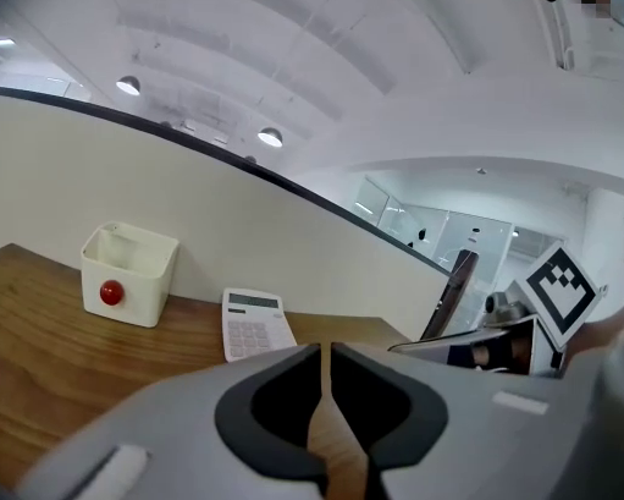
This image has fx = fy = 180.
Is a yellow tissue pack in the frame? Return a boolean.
False
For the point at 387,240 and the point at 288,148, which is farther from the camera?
The point at 288,148
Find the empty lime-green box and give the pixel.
I can't see the empty lime-green box here.
